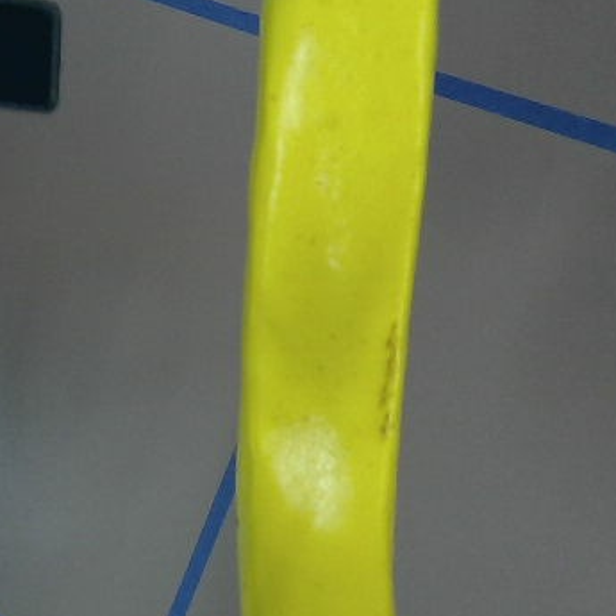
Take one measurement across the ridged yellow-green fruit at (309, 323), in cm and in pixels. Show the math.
Actual span ~ 3.0 cm
Opposite edges: (245, 319), (407, 330)
Span in the image = sqrt((407 - 245)**2 + (330 - 319)**2) = 162 px
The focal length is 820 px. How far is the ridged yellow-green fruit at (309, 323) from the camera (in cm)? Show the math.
Depth = focal length * actual span / span in the image = 820 * 3.0 / 162 = 15.2 cm
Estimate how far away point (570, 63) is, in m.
0.355
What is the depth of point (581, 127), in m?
0.354
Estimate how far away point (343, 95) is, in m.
0.145
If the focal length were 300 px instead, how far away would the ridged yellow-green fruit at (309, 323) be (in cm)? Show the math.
Depth = focal length * actual span / span in the image = 300 * 3.0 / 162 = 5.6 cm
